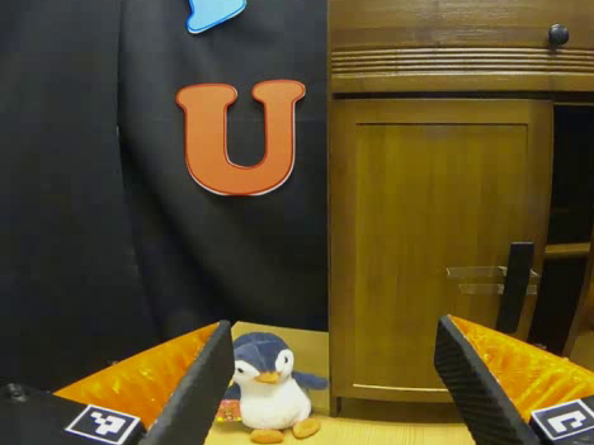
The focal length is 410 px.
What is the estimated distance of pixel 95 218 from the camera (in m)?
0.93

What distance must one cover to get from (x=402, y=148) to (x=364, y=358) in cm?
37.2

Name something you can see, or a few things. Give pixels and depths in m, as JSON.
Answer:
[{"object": "shoe cabinet", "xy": [523, 55], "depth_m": 0.399}, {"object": "toy penguin", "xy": [272, 388], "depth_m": 0.600}]

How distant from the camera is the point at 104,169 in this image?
0.94 meters

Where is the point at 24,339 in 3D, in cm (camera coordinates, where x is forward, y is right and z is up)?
(75.2, -62.7, -33.9)

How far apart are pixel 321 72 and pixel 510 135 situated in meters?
0.60

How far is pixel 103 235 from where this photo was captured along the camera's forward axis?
3.147 ft

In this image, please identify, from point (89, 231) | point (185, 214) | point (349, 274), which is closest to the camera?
point (349, 274)

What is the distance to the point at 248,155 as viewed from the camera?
992mm

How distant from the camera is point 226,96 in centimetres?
96.5

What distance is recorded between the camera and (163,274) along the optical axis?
111.5cm

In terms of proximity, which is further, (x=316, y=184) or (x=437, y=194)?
(x=316, y=184)

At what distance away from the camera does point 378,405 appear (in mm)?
708

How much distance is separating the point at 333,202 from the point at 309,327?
0.66 metres

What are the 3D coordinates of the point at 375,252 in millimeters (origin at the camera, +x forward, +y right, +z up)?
(541, 104, -48)

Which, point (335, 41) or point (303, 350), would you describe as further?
point (303, 350)

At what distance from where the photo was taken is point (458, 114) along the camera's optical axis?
45.2cm

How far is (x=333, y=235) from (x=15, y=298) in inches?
28.82
